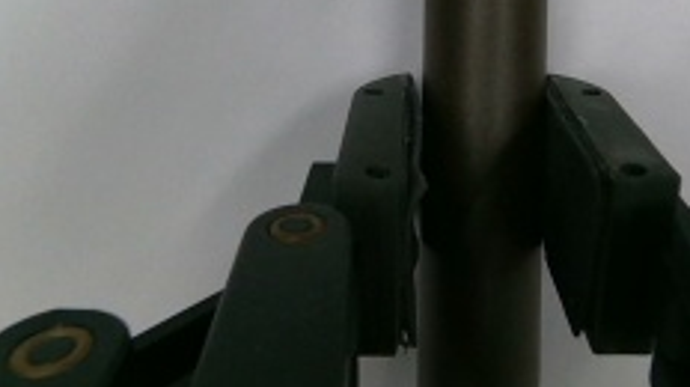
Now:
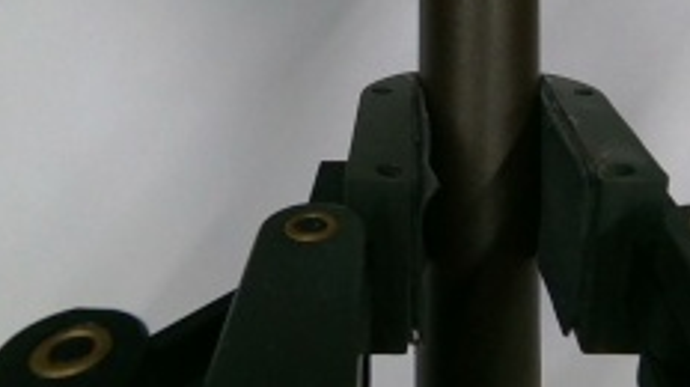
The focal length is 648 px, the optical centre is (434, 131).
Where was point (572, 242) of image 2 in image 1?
on the gripper
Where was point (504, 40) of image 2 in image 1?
on the gripper
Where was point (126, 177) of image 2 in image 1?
out of view
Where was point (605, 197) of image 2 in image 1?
on the gripper
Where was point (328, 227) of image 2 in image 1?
on the gripper
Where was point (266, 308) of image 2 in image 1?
on the gripper
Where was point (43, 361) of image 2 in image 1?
on the gripper
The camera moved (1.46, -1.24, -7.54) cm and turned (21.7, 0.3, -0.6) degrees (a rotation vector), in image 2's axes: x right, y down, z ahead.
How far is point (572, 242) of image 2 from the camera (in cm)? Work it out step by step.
Match in image 1: it moves with the camera, so can't triangulate
Estimated depth ~ 7.9 cm
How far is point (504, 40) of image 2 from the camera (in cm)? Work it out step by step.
Match in image 1: it moves with the camera, so can't triangulate
Estimated depth ~ 8.5 cm
